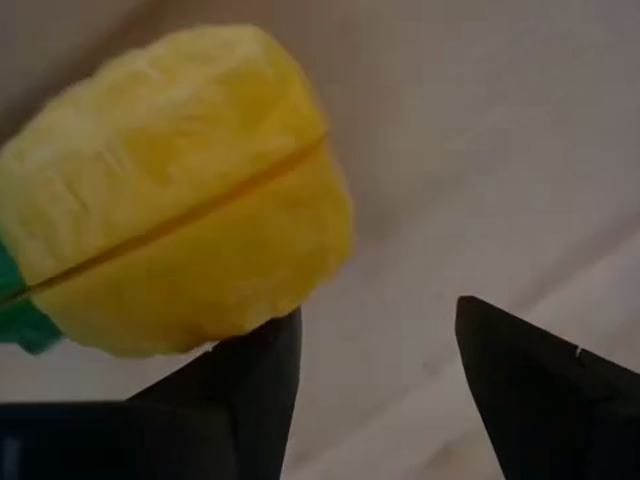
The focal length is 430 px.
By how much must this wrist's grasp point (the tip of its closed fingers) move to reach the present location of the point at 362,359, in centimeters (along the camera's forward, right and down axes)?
(3.2, -0.2, 1.9)

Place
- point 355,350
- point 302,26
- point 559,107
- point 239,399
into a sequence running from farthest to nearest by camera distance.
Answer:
point 355,350 → point 559,107 → point 302,26 → point 239,399

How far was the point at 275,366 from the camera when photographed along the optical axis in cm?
7.9

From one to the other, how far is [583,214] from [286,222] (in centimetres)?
11.4

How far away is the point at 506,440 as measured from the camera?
0.080 metres

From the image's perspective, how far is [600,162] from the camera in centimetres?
12.9

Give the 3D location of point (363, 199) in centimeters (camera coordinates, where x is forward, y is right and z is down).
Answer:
(11.2, 1.1, -1.0)

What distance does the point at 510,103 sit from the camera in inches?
4.32

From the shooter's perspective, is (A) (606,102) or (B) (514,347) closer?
(B) (514,347)

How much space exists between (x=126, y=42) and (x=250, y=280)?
5.0 cm

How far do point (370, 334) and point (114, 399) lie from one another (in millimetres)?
75

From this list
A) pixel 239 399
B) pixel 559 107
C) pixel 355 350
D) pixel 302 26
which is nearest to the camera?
pixel 239 399

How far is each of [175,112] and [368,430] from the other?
13.9 cm

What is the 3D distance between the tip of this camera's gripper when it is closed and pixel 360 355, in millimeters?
35

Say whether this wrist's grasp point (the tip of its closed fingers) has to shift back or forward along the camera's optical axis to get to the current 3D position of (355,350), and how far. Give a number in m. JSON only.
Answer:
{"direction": "forward", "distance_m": 0.029}

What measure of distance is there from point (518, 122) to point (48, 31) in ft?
0.350

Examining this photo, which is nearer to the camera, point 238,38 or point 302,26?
point 238,38

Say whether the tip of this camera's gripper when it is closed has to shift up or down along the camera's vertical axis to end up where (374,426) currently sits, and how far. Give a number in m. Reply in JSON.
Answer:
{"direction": "down", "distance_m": 0.050}

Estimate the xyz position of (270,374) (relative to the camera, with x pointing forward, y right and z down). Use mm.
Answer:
(76, -9, 23)

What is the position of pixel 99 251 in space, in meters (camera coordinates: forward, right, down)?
(0.066, -0.033, 0.002)

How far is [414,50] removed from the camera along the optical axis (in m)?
0.096

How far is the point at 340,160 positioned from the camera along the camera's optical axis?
104 millimetres

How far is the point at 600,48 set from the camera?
10.9 cm

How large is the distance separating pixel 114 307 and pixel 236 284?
0.064 ft

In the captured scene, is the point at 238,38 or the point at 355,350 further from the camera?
the point at 355,350

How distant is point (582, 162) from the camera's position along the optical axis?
12.7cm

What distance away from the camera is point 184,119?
6.4 cm
